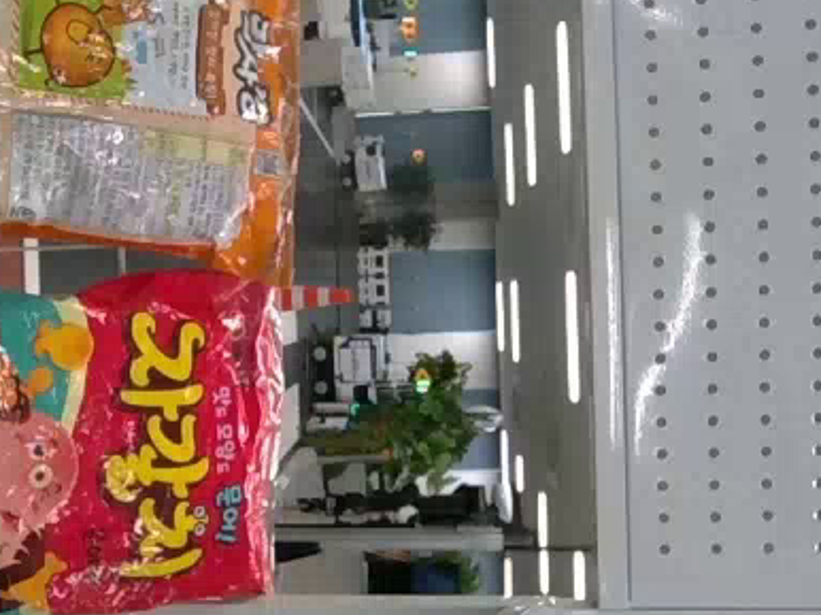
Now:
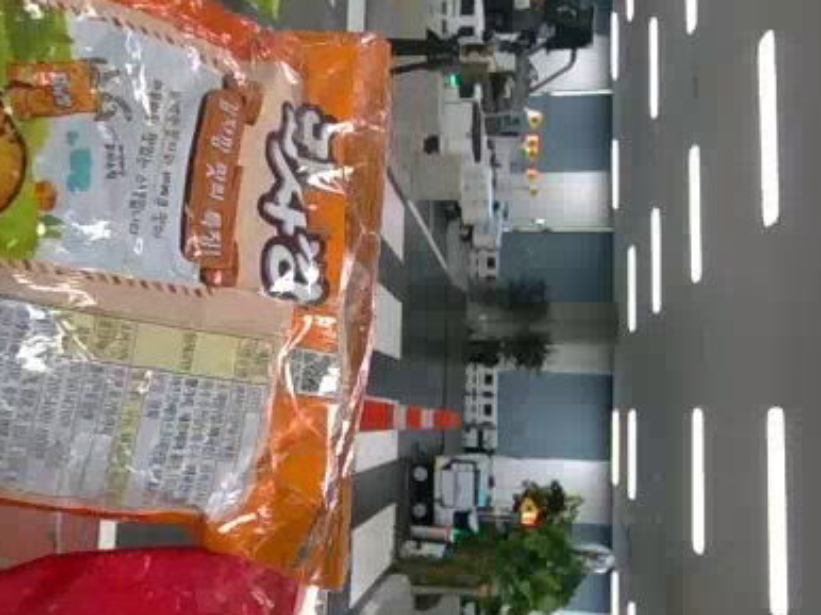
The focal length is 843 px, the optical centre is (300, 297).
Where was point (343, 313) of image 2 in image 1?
[280, 131]
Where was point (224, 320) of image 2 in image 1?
[221, 133]
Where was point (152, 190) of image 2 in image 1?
[179, 62]
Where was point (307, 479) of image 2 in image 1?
[269, 224]
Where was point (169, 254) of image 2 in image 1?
[190, 97]
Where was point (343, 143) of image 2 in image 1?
[274, 32]
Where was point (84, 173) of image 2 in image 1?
[144, 54]
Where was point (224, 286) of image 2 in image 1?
[219, 114]
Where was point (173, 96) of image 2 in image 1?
[185, 10]
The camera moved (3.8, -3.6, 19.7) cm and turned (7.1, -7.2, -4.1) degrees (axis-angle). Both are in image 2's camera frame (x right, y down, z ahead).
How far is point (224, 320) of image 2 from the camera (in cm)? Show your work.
In image 1: (221, 133)
Lens distortion: small
With the camera's turn undone = (221, 133) rotated by (-7.1, 7.2, 4.1) degrees = (336, 238)
Disparity in x = 336 - 224 = 112 px
Pixels from centre = 336 - 300 = 36 px
Depth = (focal length * move right - pixels from centre * move ahead) / disparity = (843 * 3.8 - 36 * 19.7) / 112 = (3203.4 - 709.2) / 112 = 2494.2 / 112 = 22.3 cm
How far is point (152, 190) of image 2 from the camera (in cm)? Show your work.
In image 1: (179, 62)
Lens distortion: small
With the camera's turn undone = (179, 62) rotated by (-7.1, 7.2, 4.1) degrees = (300, 169)
Disparity in x = 300 - 152 = 148 px
Pixels from centre = 300 - 300 = 0 px
Depth = (focal length * move right - pixels from centre * move ahead) / disparity = (843 * 3.8 - 0 * 19.7) / 148 = (3203.4 - 0) / 148 = 3203.4 / 148 = 21.6 cm
